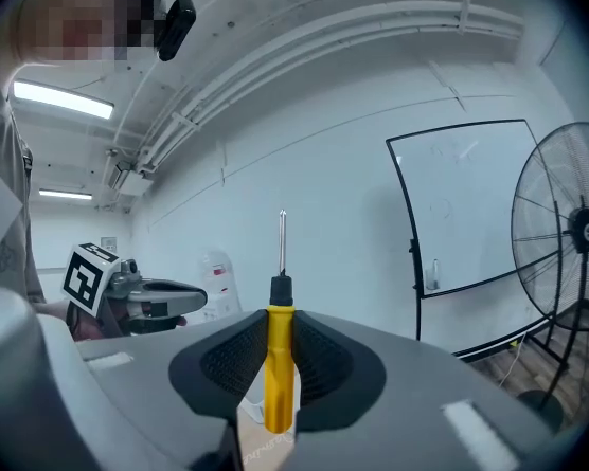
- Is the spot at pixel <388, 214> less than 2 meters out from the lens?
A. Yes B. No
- A
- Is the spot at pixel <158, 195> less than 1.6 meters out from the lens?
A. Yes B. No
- B
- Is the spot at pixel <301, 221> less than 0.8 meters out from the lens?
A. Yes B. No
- B
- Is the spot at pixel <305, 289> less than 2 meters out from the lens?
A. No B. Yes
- B
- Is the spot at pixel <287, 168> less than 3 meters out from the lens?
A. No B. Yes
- B
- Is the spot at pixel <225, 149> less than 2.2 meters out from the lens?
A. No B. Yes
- B
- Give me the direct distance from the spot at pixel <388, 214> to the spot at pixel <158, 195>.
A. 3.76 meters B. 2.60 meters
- A
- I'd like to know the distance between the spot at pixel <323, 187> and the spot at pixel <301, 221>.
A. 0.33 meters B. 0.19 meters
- A
